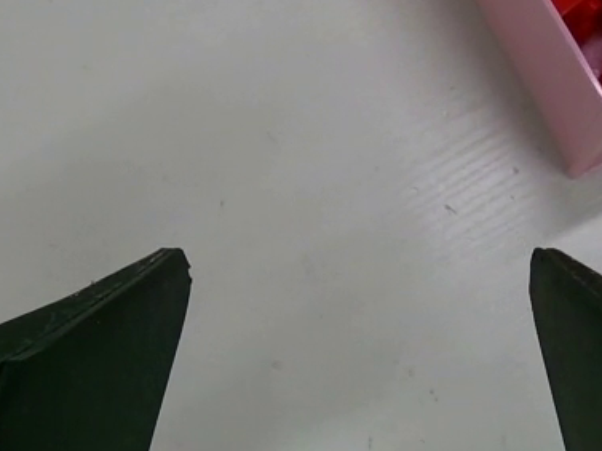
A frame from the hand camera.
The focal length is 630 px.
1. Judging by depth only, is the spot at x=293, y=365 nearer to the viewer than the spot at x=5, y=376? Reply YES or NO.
NO
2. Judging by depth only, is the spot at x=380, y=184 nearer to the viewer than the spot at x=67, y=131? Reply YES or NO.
YES
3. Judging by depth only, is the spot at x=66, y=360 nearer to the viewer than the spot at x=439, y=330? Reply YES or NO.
YES
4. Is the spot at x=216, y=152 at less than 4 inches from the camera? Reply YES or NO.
NO
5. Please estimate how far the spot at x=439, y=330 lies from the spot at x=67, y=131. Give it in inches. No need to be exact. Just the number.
7
